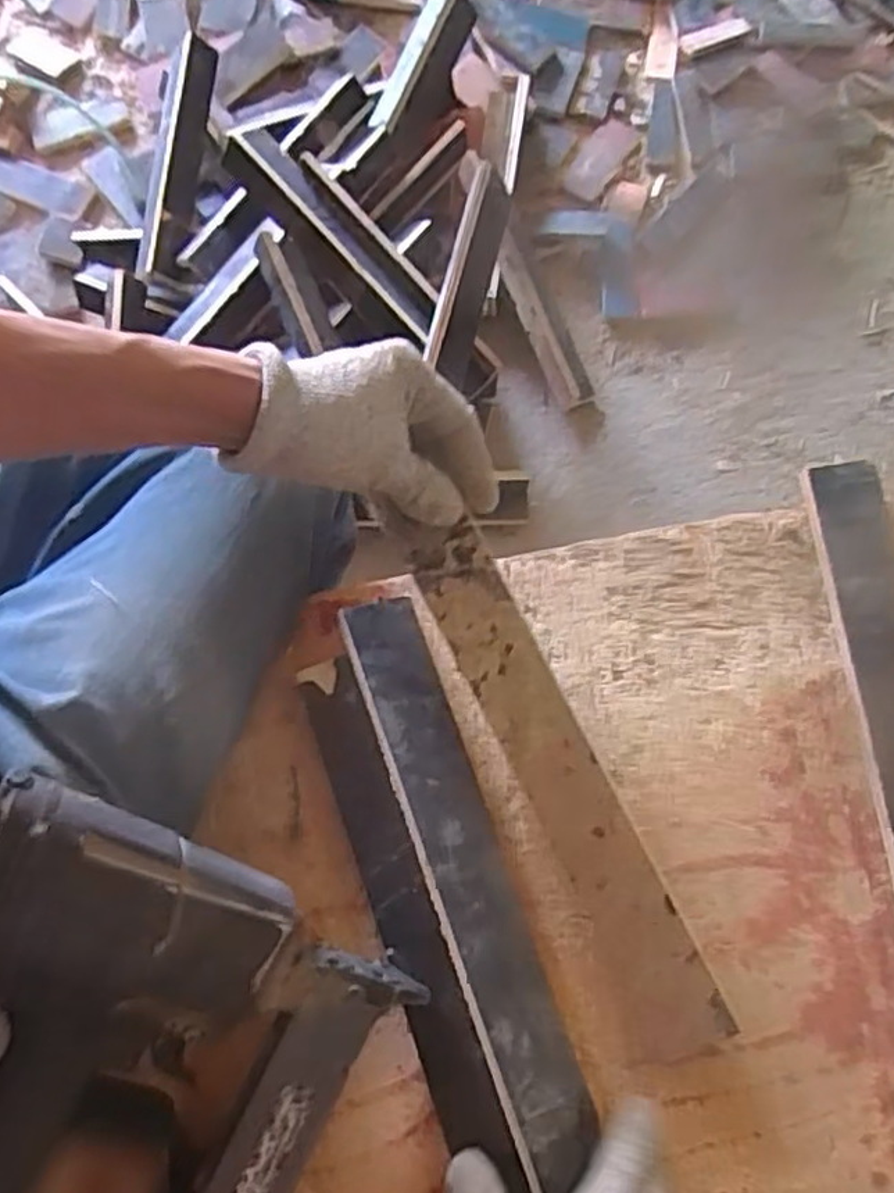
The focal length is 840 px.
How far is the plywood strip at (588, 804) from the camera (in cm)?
48.4
